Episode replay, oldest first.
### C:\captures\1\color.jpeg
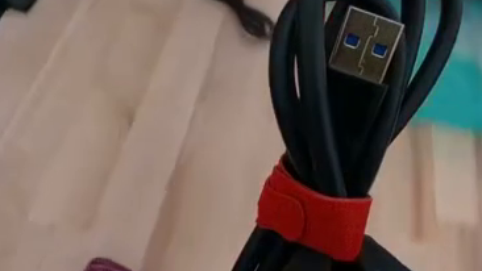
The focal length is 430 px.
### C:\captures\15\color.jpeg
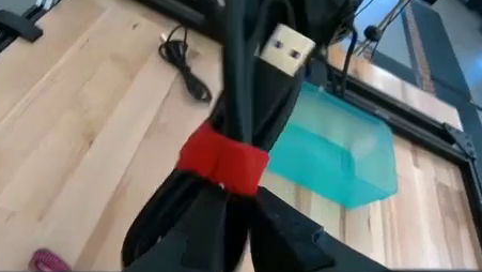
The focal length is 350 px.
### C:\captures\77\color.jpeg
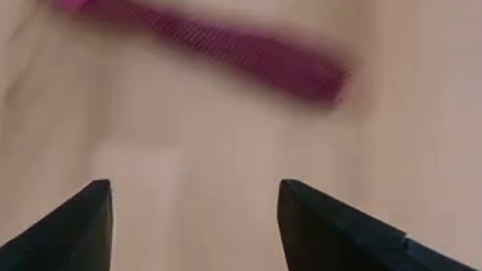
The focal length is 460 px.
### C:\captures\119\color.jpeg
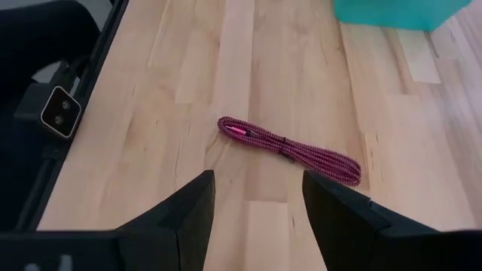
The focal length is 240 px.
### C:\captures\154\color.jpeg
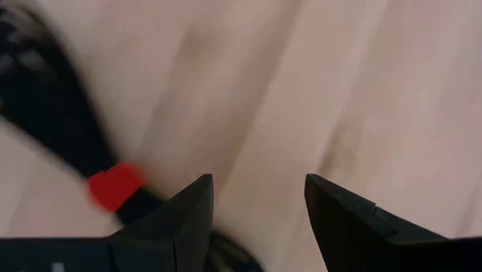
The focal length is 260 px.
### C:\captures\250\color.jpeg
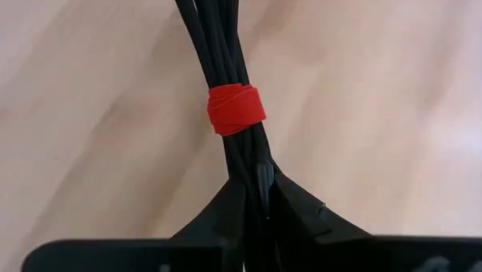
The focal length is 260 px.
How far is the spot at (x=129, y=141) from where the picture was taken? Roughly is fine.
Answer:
13 cm
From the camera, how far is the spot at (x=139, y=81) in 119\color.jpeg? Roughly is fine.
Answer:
31 cm
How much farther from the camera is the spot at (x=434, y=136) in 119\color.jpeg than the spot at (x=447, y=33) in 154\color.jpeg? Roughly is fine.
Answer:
16 cm
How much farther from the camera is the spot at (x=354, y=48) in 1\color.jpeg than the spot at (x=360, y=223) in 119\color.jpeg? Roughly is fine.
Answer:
3 cm
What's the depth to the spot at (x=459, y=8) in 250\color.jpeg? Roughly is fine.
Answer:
21 cm
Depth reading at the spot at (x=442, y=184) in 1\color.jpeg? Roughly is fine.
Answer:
37 cm
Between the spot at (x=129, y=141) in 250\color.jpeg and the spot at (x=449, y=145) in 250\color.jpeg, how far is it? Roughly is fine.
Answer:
21 cm
